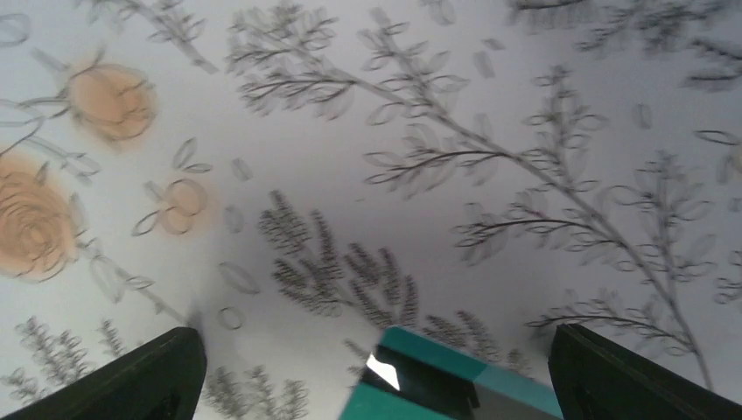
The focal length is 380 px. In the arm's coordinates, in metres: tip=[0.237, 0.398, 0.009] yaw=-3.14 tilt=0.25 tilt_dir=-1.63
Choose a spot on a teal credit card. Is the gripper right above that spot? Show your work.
Teal credit card: pixel (437, 389)
Going straight down, the gripper lands at: (380, 346)
Error right in the image ~ 0.015 m
Error up in the image ~ -0.013 m
Image right, in the arm's axes = (cos(yaw), sin(yaw)) = (cos(-3.14), sin(-3.14)) = (-1.000, -0.002)
Image up, in the arm's axes = (-sin(yaw), cos(yaw)) = (0.002, -1.000)
Move = error right * image right + error up * image up = 0.015 * (-1.000, -0.002) + (-0.013) * (0.002, -1.000) = (-0.015, 0.013) m
Target = tip + move = (0.237, 0.398) + (-0.015, 0.013) = (0.222, 0.411) m
Distance to move = sqrt((-0.015)**2 + 0.013**2) = 0.01985 m
Lined up (within 0.02 m)? 0.01985 < 0.02, so yes
